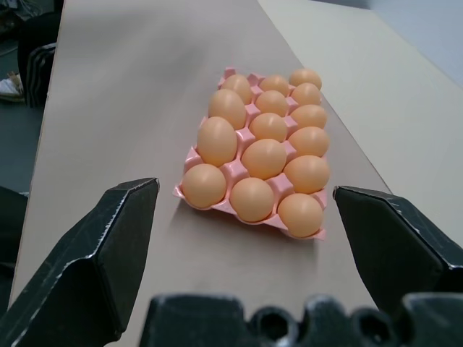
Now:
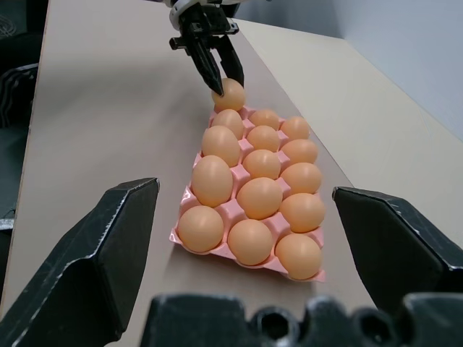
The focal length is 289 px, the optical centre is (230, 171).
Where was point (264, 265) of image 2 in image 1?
[264, 221]
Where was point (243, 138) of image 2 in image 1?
[251, 103]
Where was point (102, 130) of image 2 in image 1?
[114, 96]
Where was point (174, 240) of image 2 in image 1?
[179, 195]
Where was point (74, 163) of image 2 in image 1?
[87, 126]
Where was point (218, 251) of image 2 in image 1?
[220, 206]
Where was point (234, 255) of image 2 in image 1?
[234, 211]
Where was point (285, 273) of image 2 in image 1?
[285, 230]
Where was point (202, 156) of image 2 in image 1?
[208, 117]
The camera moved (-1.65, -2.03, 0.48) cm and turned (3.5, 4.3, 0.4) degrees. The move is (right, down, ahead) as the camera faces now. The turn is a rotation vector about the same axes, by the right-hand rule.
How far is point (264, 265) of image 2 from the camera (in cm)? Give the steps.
Same point in image 1: (264, 221)
Lens distortion: small
With the camera's turn undone = (264, 221) rotated by (-3.5, -4.3, -0.4) degrees = (243, 239)
Shift in y = 239 - 265 = -26 px
Pixels from centre = 239 - 171 = 68 px
Depth = (focal length * move down - pixels from centre * move ahead) / shift = (289 * (-2.03) - 68 * 0.48) / (-26) = (-586.67 - 32.64) / (-26) = -619.31 / (-26) = 23.8 cm
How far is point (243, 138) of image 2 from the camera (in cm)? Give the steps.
Same point in image 1: (251, 103)
Lens distortion: small
With the camera's turn undone = (251, 103) rotated by (-3.5, -4.3, -0.4) degrees = (229, 121)
Shift in y = 121 - 138 = -17 px
Pixels from centre = 121 - 171 = -50 px
Depth = (focal length * move down - pixels from centre * move ahead) / shift = (289 * (-2.03) - (-50) * 0.48) / (-17) = (-586.67 - (-24)) / (-17) = -562.67 / (-17) = 33.1 cm
